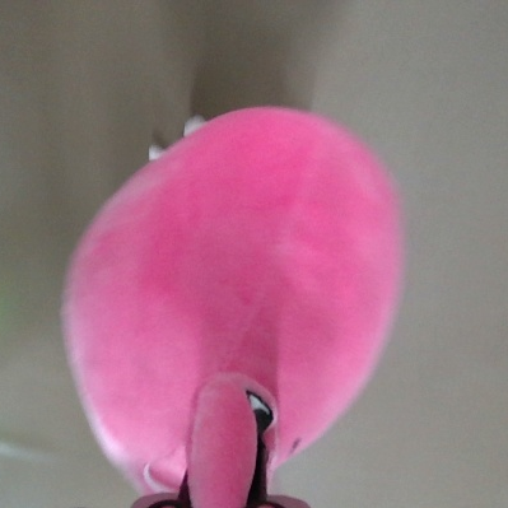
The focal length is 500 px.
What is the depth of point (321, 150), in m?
0.193
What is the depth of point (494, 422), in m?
0.694
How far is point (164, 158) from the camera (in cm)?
19.4
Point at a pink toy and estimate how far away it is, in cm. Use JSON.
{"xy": [237, 270], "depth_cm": 16.3}
